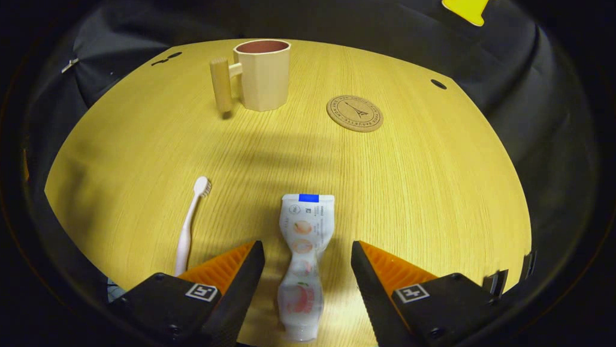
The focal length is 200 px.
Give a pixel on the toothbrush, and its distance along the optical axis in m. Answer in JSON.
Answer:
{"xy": [184, 242], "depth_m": 0.139}

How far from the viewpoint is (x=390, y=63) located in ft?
1.436

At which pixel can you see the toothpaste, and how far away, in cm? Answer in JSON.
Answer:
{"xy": [302, 259], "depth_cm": 13.1}

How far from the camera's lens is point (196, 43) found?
46.8cm

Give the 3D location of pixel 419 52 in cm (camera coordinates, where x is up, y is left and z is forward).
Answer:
(43.4, -36.4, 42.4)

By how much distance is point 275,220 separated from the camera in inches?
6.79

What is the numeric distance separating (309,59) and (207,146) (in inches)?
13.59

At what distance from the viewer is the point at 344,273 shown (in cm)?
14.8

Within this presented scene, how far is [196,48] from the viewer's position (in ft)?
1.428

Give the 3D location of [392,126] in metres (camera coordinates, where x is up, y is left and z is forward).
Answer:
(0.078, -0.128, 0.265)

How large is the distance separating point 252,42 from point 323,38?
1.271 ft

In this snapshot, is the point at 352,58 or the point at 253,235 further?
the point at 352,58

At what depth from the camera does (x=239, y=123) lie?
0.239 meters

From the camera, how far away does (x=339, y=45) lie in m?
0.478

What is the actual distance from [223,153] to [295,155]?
85 millimetres

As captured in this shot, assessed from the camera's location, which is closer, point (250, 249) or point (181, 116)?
point (250, 249)

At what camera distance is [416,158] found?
0.234 meters

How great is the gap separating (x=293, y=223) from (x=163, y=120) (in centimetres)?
26.9

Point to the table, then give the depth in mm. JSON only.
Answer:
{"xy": [433, 193], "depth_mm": 203}

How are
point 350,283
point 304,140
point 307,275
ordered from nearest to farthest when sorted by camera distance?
1. point 307,275
2. point 350,283
3. point 304,140
